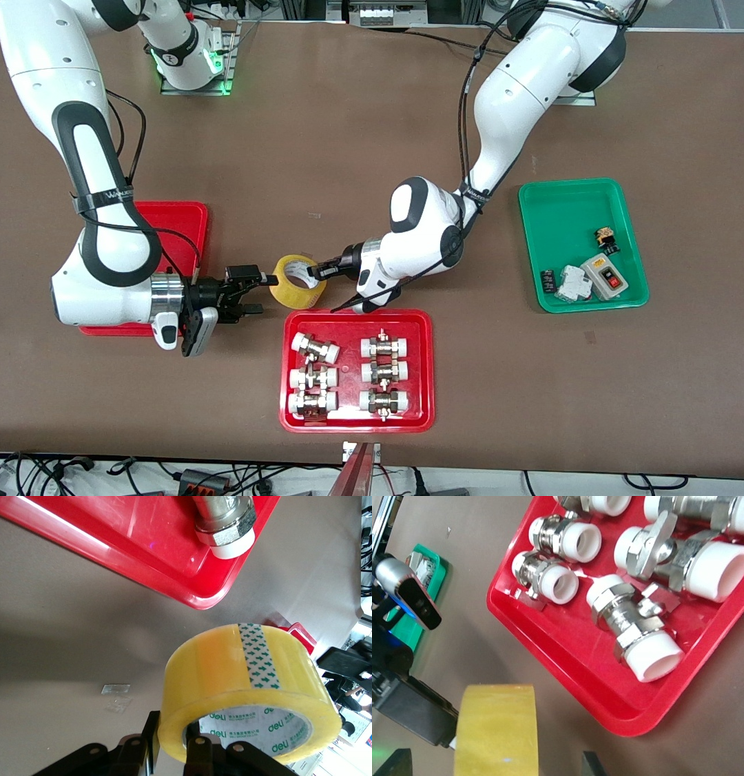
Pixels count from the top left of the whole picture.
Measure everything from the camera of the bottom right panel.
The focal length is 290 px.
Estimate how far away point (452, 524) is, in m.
0.742
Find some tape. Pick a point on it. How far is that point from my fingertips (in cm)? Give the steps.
Where the fingertips would meet: at (499, 757), depth ≈ 16.4 cm
Tape: at (496, 756), depth ≈ 16.7 cm
Ahead = object depth − fingertip depth = 16.7 − 16.4 = 0.3 cm
Right of the fingertips ≈ -0.2 cm
Down from the fingertips ≈ 0.0 cm
Distance = √(ahead² + right² + down²) = √(0.3² + (-0.2)² + 0.0²) = 0.4 cm
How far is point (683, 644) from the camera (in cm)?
24.6
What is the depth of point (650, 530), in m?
0.241
